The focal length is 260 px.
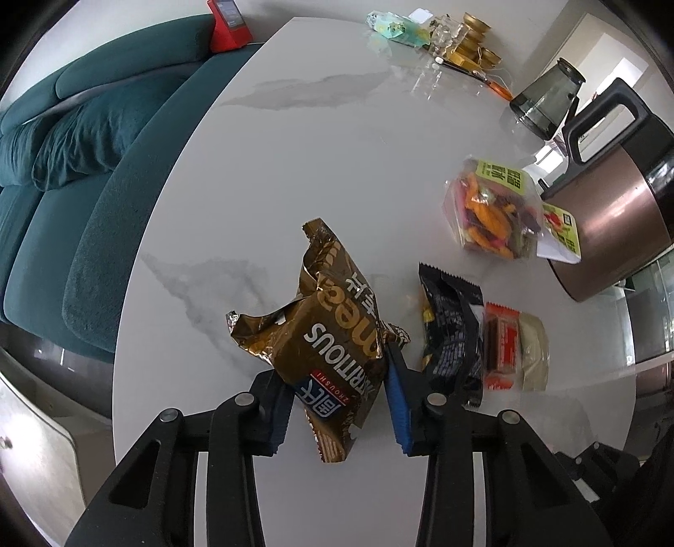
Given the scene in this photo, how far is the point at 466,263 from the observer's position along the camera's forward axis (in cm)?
18.3

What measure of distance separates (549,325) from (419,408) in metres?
0.217

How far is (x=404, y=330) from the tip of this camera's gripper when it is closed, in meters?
0.045

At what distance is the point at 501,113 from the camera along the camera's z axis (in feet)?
1.280

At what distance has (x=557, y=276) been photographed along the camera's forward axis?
8.64 inches

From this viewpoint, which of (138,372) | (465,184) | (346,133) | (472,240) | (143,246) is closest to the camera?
(138,372)

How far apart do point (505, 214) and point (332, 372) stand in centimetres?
15.5

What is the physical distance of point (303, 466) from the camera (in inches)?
4.31

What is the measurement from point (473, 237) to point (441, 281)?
5.6 centimetres

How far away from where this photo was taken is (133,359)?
4.16 inches

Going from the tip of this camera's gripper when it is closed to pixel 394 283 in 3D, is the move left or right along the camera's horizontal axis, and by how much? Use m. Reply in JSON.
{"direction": "right", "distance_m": 0.036}

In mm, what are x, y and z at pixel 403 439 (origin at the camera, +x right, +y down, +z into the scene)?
(20, 47, 66)

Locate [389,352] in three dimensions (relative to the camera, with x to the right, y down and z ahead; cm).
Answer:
(2.2, 2.9, 10.5)

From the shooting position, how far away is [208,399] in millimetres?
111

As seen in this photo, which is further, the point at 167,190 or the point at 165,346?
the point at 167,190

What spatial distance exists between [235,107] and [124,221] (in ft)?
0.680

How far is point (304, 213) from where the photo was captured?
163 millimetres

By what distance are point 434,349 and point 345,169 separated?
145 mm

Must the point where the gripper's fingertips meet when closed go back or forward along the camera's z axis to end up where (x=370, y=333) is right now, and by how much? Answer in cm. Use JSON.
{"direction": "back", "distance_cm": 3.4}

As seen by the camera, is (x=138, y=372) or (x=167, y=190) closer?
(x=138, y=372)

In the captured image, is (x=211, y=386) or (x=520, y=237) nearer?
(x=211, y=386)

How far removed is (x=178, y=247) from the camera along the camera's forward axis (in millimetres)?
135

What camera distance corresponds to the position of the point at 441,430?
61 millimetres

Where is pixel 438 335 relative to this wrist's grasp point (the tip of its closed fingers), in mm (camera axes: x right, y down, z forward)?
(56, -6, 3)

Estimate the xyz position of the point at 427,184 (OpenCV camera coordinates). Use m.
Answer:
(0.079, -0.088, 0.206)

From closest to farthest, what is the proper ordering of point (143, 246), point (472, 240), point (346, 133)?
point (143, 246) < point (472, 240) < point (346, 133)

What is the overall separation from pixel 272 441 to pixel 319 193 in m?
0.154
